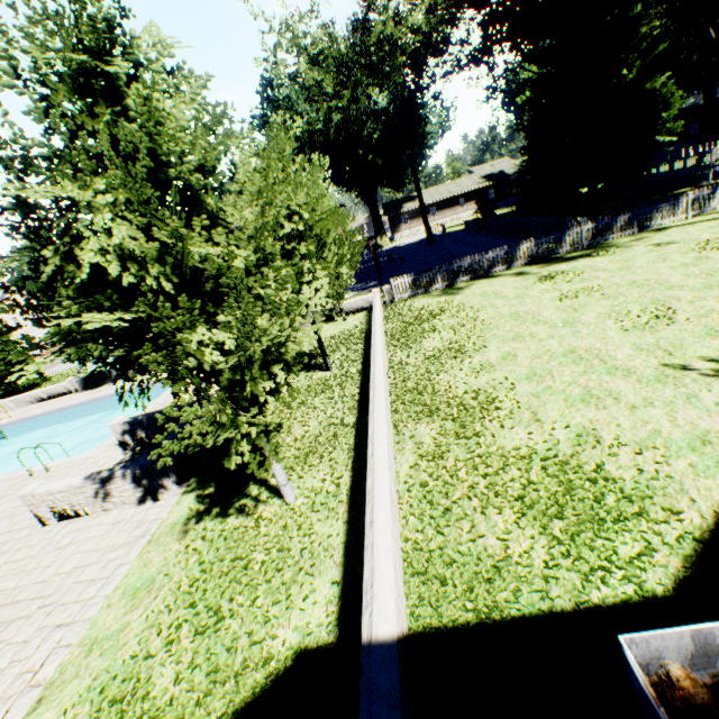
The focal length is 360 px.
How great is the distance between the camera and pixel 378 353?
35.7 feet

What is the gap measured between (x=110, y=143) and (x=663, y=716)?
6.30 metres

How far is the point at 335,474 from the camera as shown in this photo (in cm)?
743

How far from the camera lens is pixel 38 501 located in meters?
8.62

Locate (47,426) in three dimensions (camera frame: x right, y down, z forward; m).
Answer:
(-18.45, 3.96, 21.28)

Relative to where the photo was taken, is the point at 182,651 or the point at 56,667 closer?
the point at 182,651

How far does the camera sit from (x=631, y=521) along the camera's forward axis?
4660 mm

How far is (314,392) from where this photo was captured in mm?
11453

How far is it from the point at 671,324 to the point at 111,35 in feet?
39.8

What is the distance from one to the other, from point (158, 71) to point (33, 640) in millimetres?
8501

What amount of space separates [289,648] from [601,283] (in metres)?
14.6

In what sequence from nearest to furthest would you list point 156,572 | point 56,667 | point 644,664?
point 644,664 < point 56,667 < point 156,572

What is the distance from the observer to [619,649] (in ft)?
11.4

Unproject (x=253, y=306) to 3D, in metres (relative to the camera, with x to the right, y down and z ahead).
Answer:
(-1.48, -0.74, 5.01)

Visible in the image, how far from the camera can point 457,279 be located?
771 inches

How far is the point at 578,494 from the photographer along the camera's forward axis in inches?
209

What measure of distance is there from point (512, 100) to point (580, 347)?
91.8m

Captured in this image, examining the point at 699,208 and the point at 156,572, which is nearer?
the point at 156,572

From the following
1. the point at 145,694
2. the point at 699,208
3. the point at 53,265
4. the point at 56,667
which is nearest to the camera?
the point at 53,265

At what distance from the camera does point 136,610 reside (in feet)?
18.7

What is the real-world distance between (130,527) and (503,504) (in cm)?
768

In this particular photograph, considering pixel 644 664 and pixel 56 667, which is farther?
pixel 56 667

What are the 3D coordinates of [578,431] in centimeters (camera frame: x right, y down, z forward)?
(395, 131, 650)
